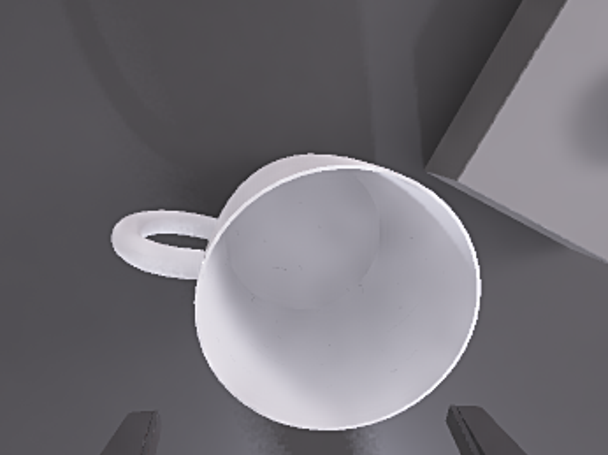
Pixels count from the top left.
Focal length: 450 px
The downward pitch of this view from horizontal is 74°.
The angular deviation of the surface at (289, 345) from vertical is 4°.
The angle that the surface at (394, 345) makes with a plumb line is 2°.
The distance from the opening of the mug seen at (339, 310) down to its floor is 9 centimetres.
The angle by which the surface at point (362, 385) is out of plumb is 1°.
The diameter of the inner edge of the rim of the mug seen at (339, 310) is 9 centimetres.
